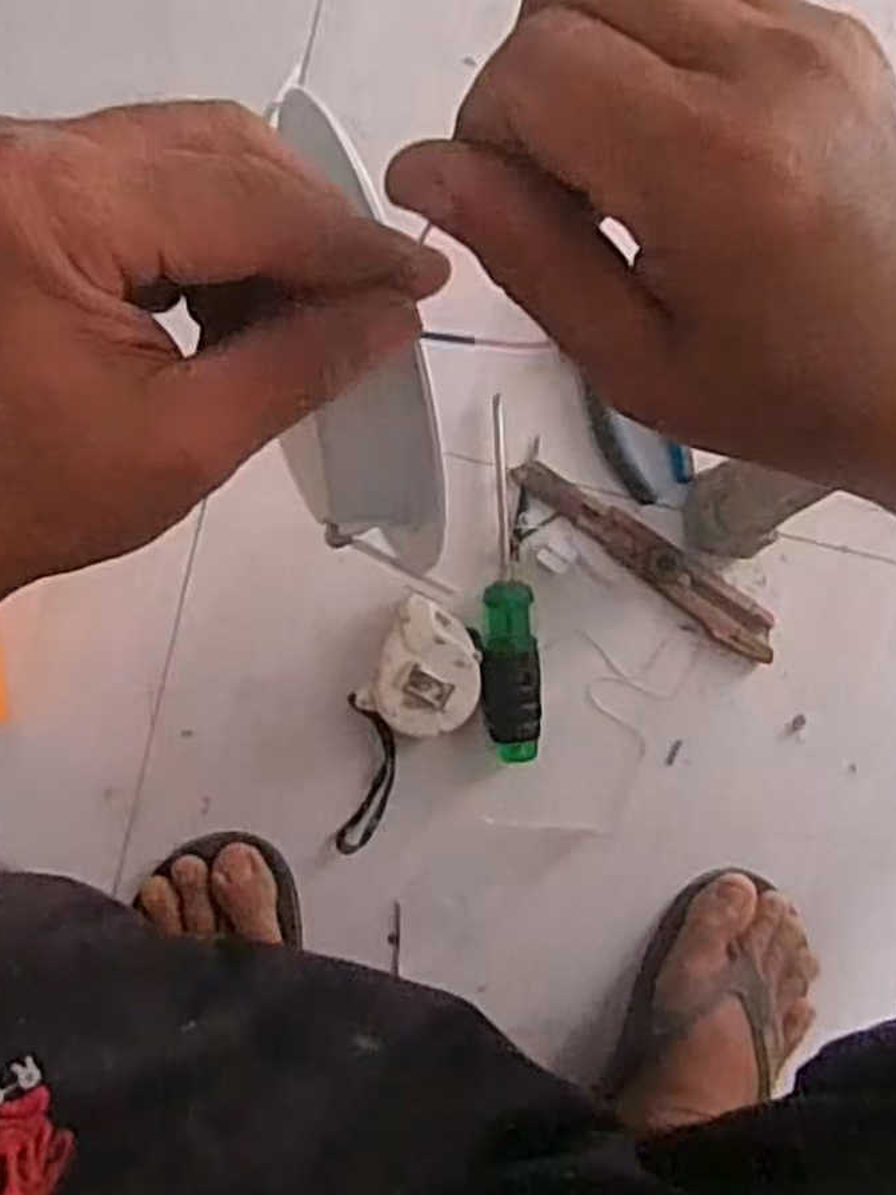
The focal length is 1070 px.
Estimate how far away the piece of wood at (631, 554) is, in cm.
65.6
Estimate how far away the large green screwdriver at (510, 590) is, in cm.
63.8
